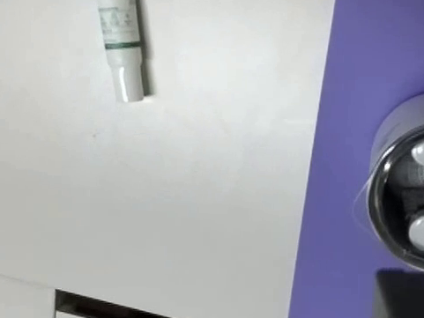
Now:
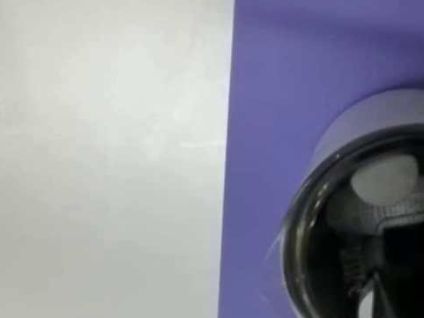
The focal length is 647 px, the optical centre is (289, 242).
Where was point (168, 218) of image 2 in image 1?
[270, 172]
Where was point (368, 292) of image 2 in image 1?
[418, 217]
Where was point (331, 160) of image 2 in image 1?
[399, 140]
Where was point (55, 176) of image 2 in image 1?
[193, 139]
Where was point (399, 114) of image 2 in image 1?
out of view
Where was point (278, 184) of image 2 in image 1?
[349, 152]
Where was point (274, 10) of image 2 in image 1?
[357, 34]
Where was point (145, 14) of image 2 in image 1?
[268, 32]
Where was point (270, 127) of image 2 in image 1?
[347, 112]
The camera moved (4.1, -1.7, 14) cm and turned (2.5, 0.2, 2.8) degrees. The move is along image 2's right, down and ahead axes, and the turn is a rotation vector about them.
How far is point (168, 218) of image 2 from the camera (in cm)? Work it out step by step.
Same point in image 1: (270, 172)
Lens distortion: small
With the camera's turn undone = (270, 172) rotated by (-2.5, -0.2, -2.8) degrees = (265, 201)
Shift in x = 265 - 168 = 97 px
Pixels from centre = 265 - 289 = -24 px
Depth = (focal length × move right - pixels from centre × move ahead) / shift = (647 × 4.1 - (-24) × 14) / 97 = (2652.7 - (-336)) / 97 = 2988.7 / 97 = 30.8 cm
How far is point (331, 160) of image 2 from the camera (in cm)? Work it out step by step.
Same point in image 1: (399, 140)
Lens distortion: small
With the camera's turn undone = (399, 140) rotated by (-2.5, -0.2, -2.8) degrees = (392, 164)
Shift in x = 392 - 331 = 61 px
Pixels from centre = 392 - 289 = 103 px
Depth = (focal length × move right - pixels from centre × move ahead) / shift = (647 × 4.1 - 103 × 14) / 61 = (2652.7 - 1442) / 61 = 1210.7 / 61 = 19.8 cm
